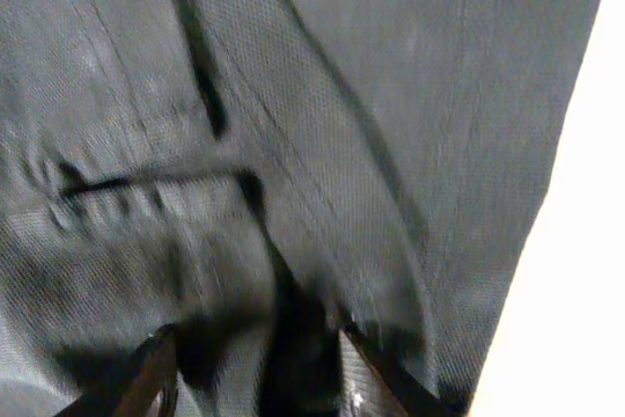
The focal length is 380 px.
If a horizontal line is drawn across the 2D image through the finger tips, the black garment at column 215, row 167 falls above it.
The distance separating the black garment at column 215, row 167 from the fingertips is 4.6 cm.
